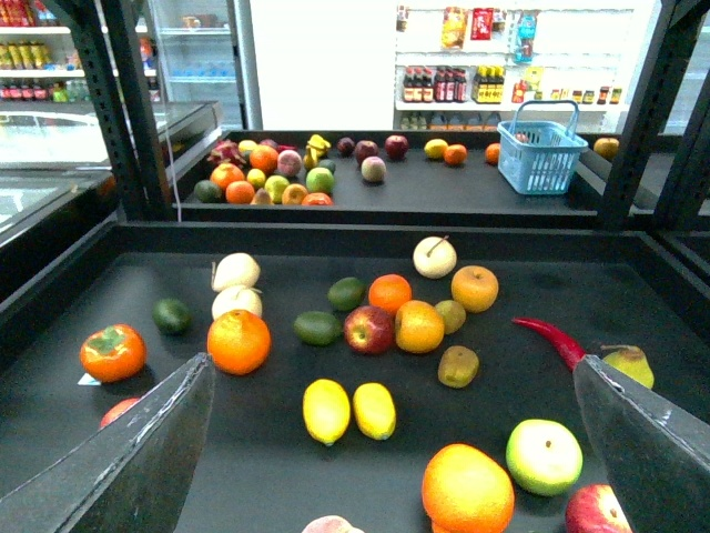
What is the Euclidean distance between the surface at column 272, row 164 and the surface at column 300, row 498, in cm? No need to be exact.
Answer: ~112 cm
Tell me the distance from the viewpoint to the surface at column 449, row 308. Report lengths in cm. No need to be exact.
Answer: ~77 cm
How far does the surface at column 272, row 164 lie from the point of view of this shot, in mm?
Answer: ~1440 mm
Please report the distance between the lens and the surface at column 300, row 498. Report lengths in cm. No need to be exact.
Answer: ~52 cm
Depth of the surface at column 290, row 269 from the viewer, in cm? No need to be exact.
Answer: ~95 cm
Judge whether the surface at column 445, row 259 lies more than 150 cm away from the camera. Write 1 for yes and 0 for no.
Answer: 0
